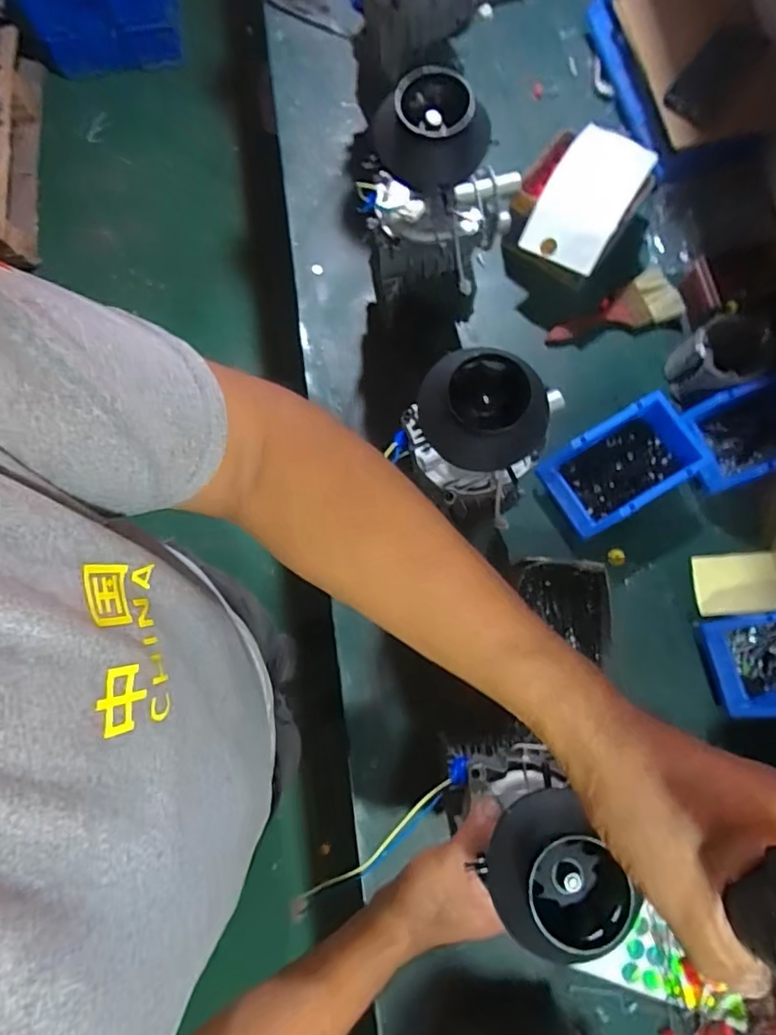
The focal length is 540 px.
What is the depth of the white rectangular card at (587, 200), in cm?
72.7
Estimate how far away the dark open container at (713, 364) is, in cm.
74.5
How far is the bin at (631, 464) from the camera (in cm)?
71.3
